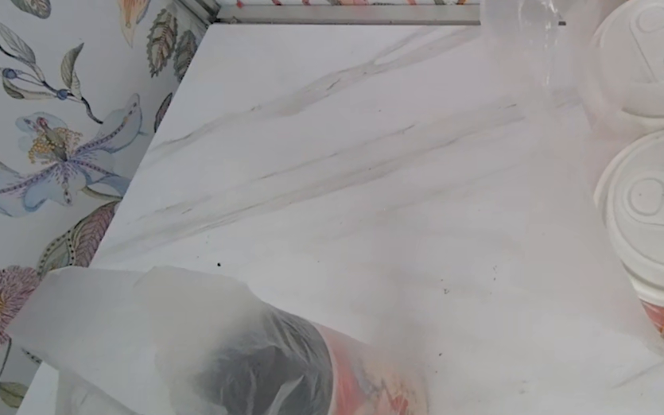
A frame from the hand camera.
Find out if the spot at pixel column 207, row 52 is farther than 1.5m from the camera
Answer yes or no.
No
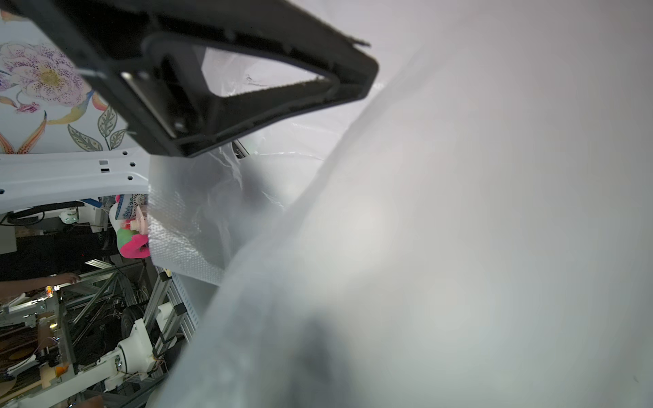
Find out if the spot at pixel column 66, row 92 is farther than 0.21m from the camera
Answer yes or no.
Yes
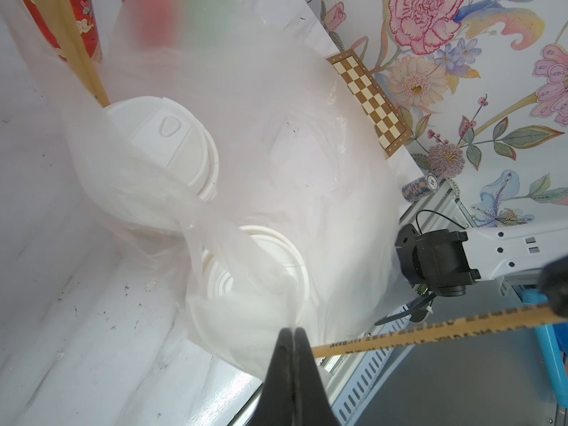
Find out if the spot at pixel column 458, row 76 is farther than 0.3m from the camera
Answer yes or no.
Yes
